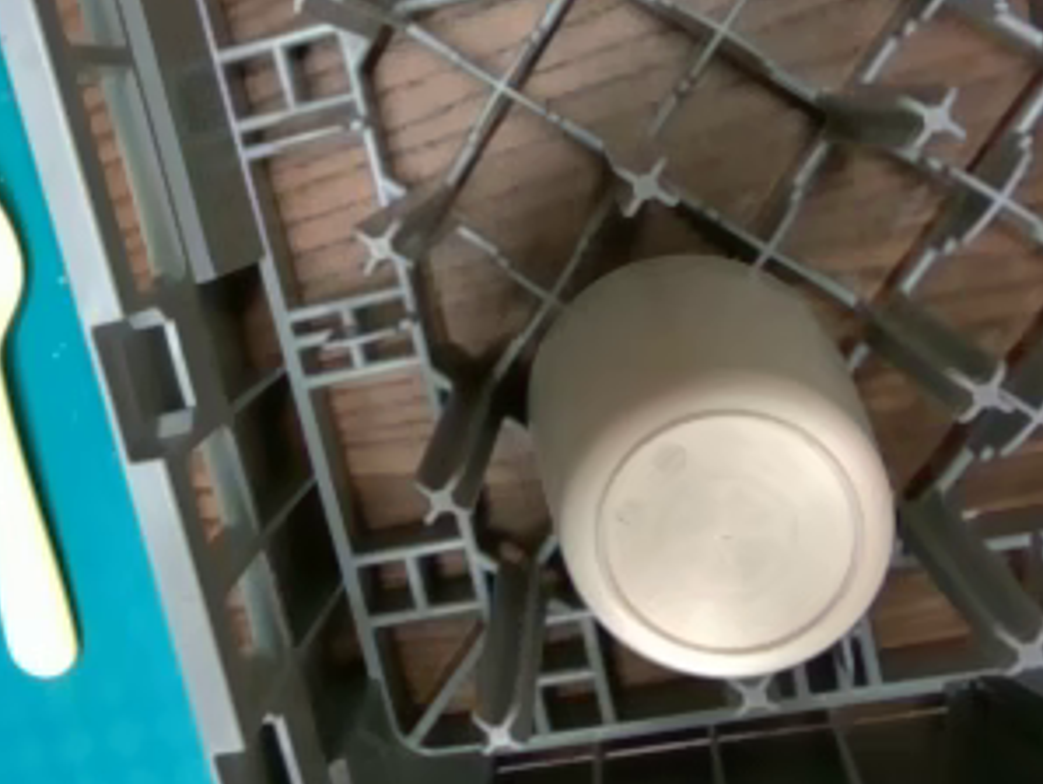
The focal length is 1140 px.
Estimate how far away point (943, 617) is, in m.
0.30
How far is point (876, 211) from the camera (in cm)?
29.0
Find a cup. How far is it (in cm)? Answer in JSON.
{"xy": [722, 502], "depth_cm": 19.2}
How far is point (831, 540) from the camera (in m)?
0.19
